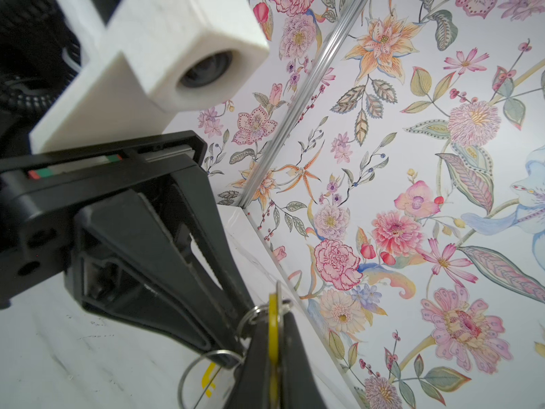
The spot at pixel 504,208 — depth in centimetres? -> 46.2 centimetres.
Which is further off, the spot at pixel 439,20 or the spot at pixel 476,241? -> The spot at pixel 439,20.
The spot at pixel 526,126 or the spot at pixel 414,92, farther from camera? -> The spot at pixel 414,92.
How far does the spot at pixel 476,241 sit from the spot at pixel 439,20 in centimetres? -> 52.1 centimetres.
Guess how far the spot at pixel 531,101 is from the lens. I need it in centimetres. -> 44.4 centimetres.
